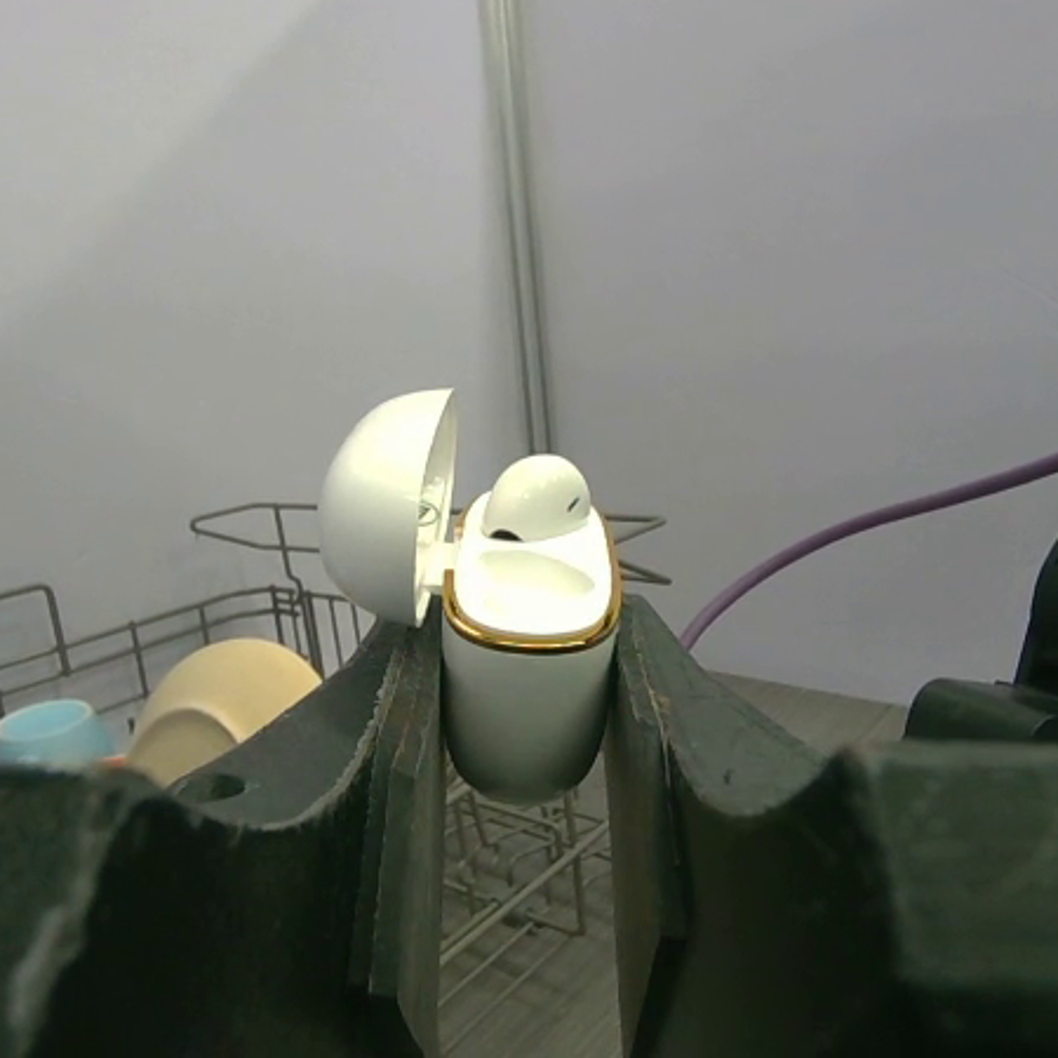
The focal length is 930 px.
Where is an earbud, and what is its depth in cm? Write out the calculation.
Location: (539, 499)
Edges: (490, 497), (588, 497)
Span in the image = 588 - 490 = 98 px
True span ≈ 1.4 cm
Distance from the camera = focal length × true span / span in the image = 930 × 1.4 / 98 = 13.3 cm
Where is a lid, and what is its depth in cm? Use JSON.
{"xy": [389, 487], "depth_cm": 10.7}
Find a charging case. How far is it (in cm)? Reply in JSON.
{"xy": [530, 605], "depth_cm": 11.4}
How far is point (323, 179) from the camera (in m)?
0.857
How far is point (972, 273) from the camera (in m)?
0.753
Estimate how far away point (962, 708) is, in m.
0.234
